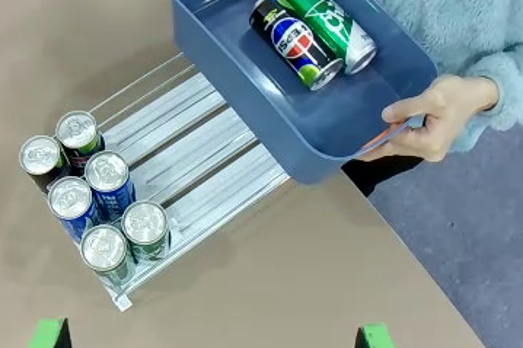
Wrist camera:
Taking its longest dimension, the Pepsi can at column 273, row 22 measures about 118 mm.
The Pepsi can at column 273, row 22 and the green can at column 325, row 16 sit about 62 mm from each other.
